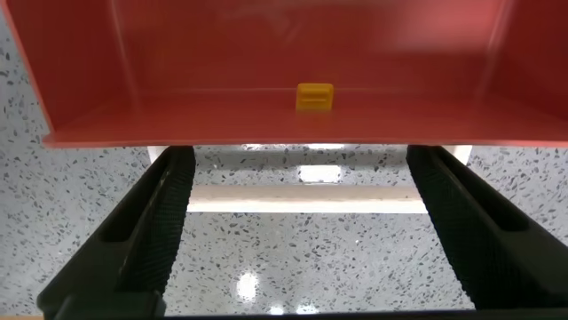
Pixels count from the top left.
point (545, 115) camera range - 114 millimeters
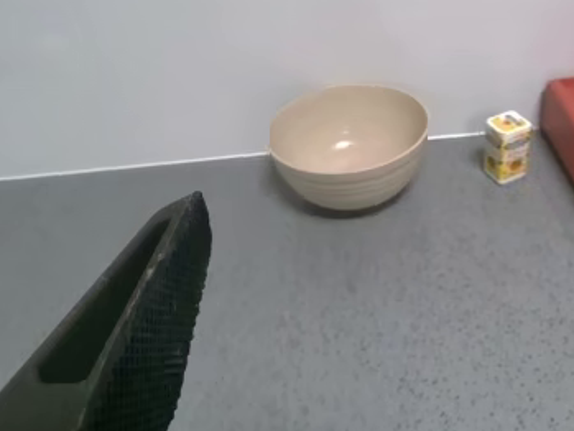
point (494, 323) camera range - 495 millimeters
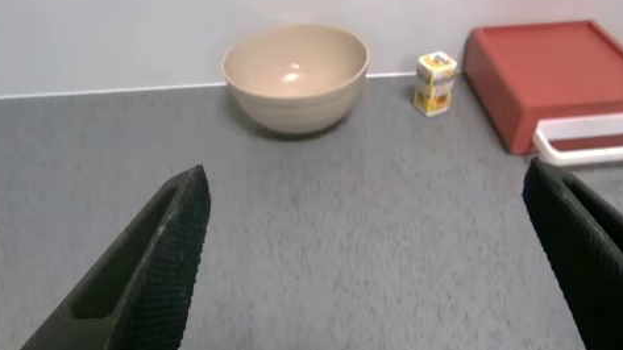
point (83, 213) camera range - 534 millimeters
